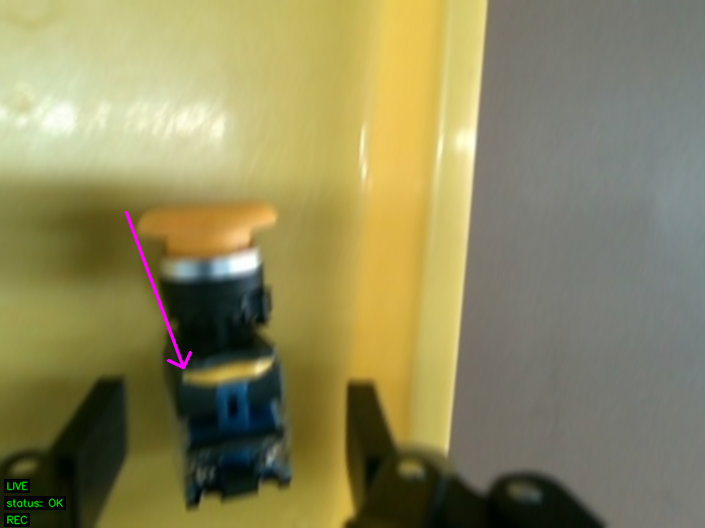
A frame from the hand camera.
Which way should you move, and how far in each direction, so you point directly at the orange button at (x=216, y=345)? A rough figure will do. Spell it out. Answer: six millimetres left; eighteen millimetres up
